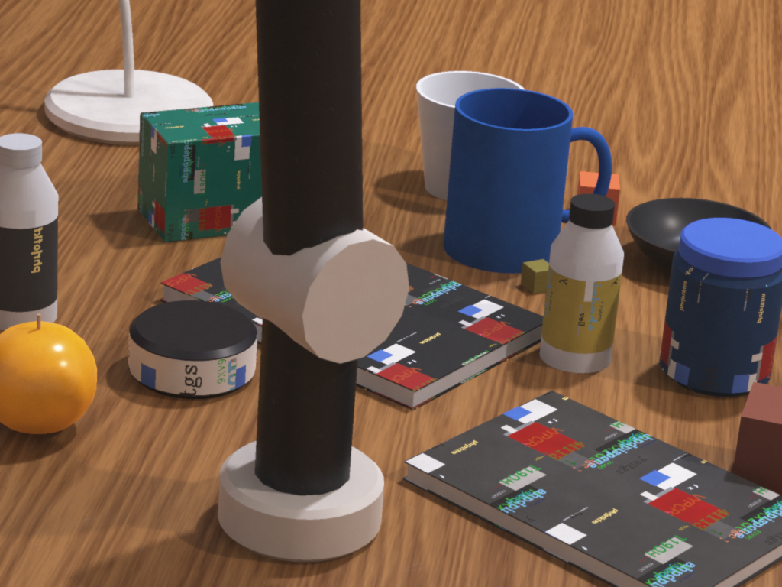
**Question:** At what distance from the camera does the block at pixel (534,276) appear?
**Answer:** about 1.73 m

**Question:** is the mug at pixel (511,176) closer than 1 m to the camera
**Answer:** no

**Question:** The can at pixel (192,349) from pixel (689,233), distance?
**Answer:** about 0.34 m

